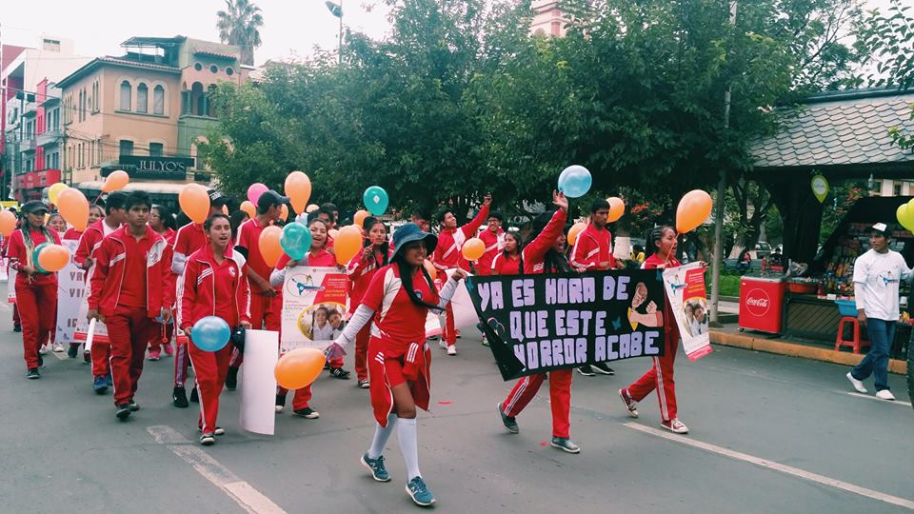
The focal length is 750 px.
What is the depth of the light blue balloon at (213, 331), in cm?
516.0
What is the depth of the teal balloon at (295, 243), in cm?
563.5
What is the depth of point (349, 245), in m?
6.188
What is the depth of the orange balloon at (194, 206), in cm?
644.9
